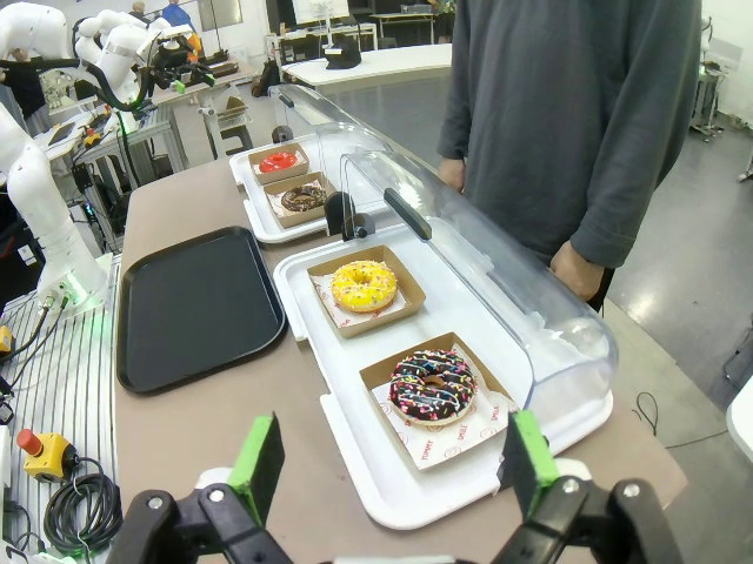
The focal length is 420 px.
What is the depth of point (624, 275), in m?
1.824
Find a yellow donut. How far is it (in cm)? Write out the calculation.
Position in the image: (365, 284)
Endpoints: (332, 286), (395, 286)
Apparent size = 395 - 332 = 63 px
Real size ≈ 8.9 cm
Distance from the camera = focal length × real size / apparent size = 420 × 8.9 / 63 = 59.3 cm
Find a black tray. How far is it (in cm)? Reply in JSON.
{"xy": [200, 302], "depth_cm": 64.0}
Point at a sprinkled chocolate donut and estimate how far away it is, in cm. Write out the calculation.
Position in the image: (432, 388)
Endpoints: (391, 387), (474, 387)
Apparent size = 474 - 391 = 83 px
Real size ≈ 9.1 cm
Distance from the camera = focal length × real size / apparent size = 420 × 9.1 / 83 = 46.0 cm
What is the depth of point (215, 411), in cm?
48.6
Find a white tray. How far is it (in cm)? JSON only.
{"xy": [404, 496], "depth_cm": 38.3}
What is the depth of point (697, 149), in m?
3.005
